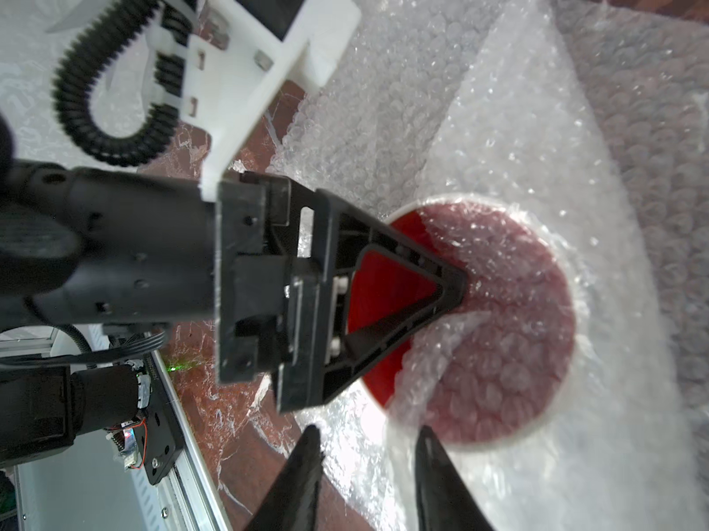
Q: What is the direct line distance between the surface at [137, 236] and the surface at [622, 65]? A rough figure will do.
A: 23 centimeters
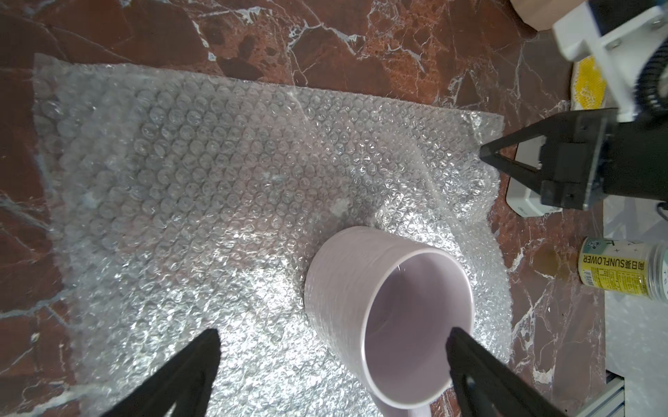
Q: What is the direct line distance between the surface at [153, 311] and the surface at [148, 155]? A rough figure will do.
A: 10 centimeters
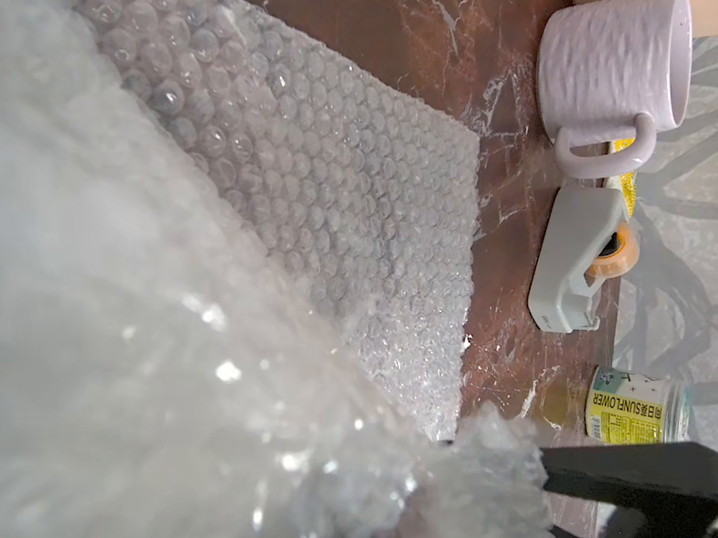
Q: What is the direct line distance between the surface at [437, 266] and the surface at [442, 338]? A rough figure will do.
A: 4 centimeters
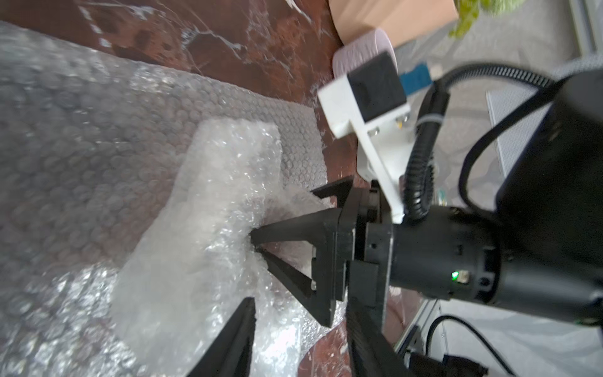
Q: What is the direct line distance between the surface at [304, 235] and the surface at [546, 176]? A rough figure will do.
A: 11 centimeters
